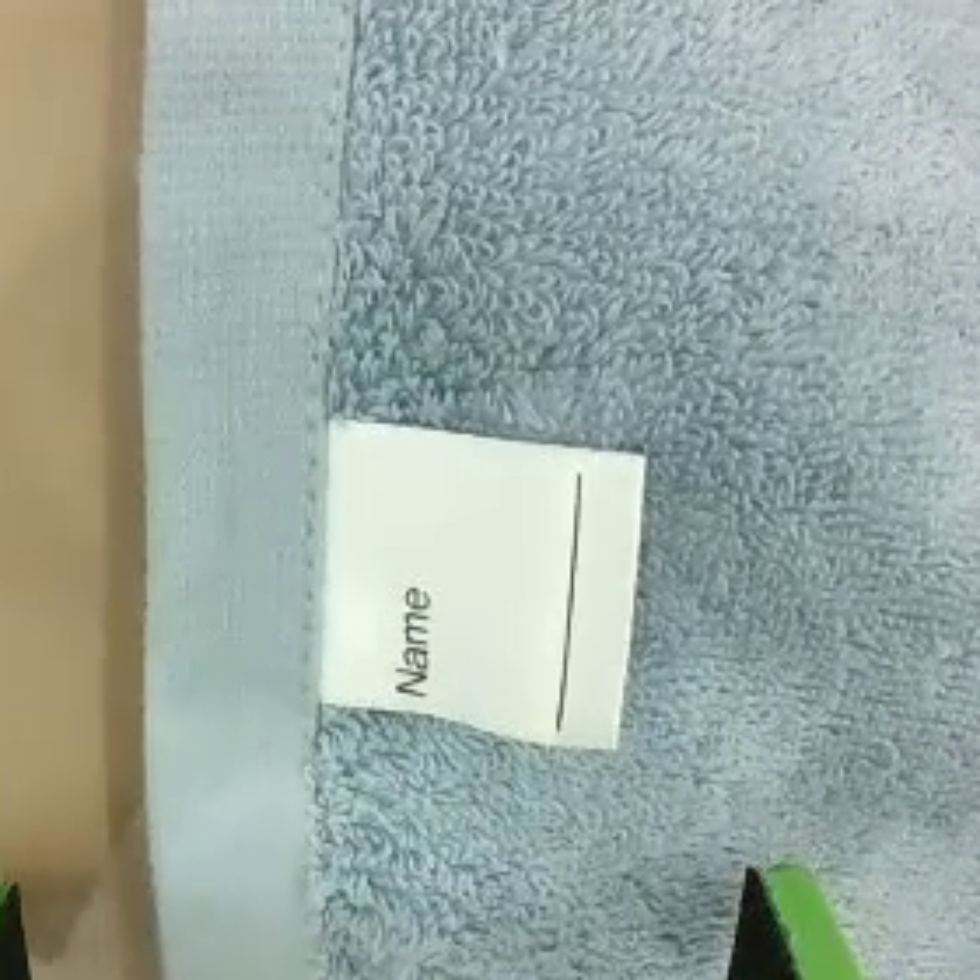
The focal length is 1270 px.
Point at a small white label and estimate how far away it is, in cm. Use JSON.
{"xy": [477, 554], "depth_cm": 13.2}
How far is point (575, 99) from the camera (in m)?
0.114
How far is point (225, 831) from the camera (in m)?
0.143
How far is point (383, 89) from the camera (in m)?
0.113
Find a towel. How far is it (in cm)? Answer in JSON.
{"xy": [873, 117], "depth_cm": 11.5}
